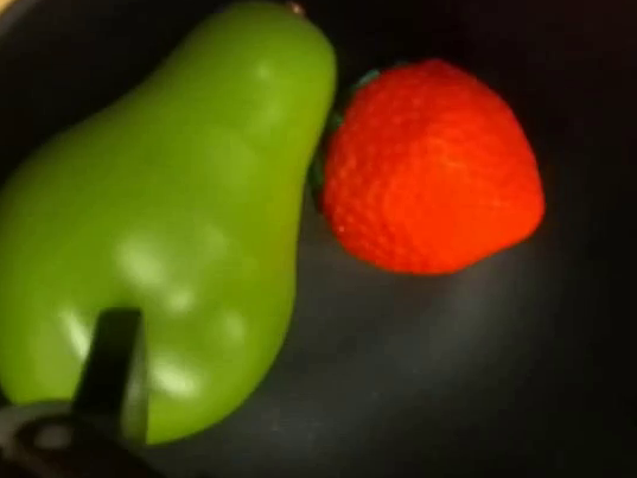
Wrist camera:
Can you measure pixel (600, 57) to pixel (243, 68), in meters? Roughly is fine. Looks like 0.07 m.
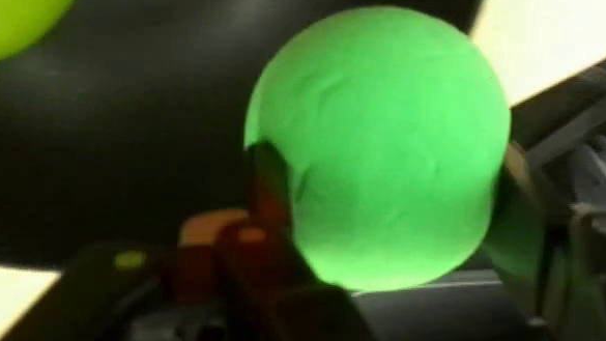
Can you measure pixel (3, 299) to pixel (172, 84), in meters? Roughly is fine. Looks like 0.13 m.
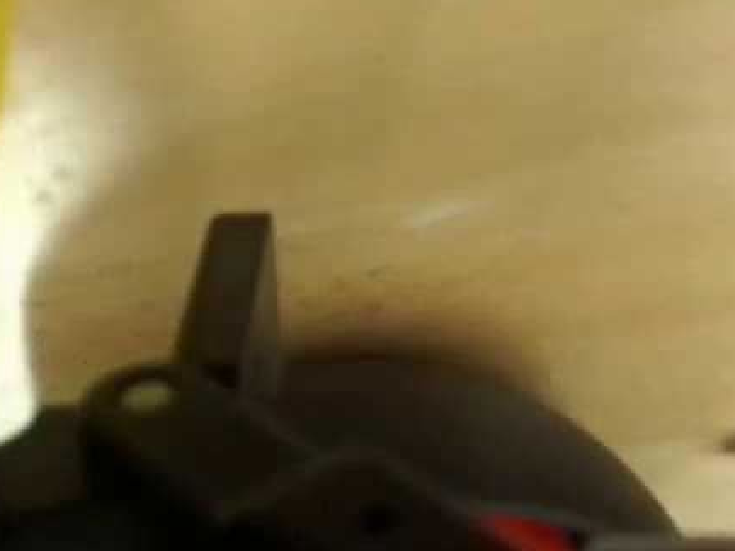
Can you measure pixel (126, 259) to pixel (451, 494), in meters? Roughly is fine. Looks like 0.09 m.
